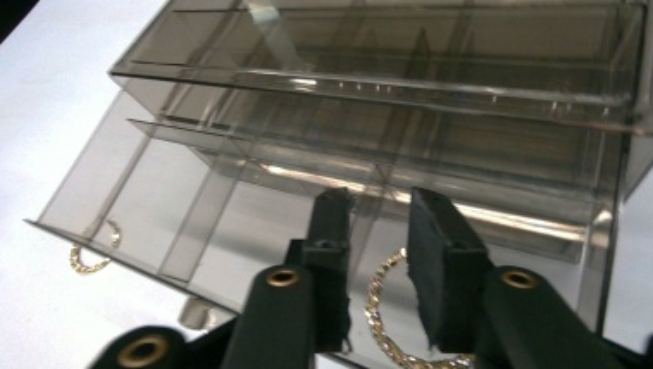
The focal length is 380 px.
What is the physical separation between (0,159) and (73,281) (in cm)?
22.1

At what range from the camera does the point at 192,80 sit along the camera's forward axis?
0.17 metres

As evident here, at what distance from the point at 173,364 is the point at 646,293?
19.2 cm

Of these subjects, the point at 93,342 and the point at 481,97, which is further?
the point at 93,342

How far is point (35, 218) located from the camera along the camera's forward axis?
33.6 cm

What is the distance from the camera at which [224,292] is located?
0.23m

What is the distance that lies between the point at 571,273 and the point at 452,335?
0.13 meters

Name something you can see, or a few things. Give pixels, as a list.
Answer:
- smoky clear plastic drawer box (424, 93)

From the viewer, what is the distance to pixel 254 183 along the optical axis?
0.870ft

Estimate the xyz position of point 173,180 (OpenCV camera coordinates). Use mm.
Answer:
(-120, -3, 297)

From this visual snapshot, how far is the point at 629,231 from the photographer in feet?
0.56

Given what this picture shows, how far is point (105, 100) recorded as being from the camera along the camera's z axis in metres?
0.39

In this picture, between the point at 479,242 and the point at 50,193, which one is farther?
the point at 50,193

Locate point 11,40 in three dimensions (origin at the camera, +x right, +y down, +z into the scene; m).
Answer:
(-0.452, -0.207, 0.555)

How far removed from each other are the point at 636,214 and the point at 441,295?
0.522 feet

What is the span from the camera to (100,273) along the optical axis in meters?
0.28

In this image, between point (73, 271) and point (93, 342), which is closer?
point (93, 342)

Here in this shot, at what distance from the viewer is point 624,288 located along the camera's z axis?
0.16 metres
